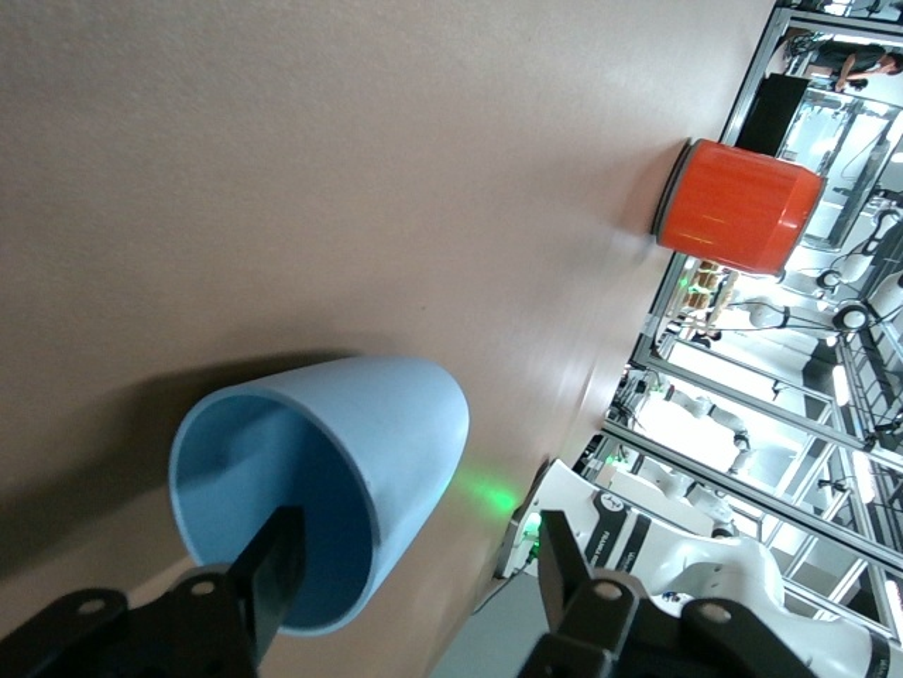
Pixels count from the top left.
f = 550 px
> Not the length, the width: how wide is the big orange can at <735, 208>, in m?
0.202 m
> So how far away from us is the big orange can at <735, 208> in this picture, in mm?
808 mm
